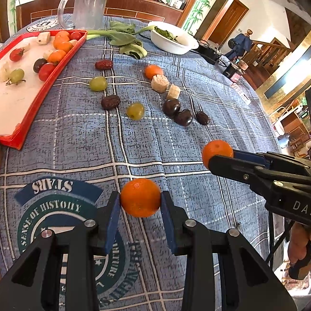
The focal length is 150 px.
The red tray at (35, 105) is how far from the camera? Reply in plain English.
12.4 cm or so.

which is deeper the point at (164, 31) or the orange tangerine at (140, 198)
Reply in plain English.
I'd go with the point at (164, 31).

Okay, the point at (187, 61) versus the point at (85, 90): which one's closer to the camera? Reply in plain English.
Looks like the point at (85, 90).

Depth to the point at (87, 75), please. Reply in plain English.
Approximately 19.7 cm.

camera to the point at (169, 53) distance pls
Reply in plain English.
It's about 32.1 cm away.

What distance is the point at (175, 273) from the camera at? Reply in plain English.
12.6 cm, roughly.

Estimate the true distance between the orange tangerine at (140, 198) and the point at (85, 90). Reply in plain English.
roughly 17.5 cm

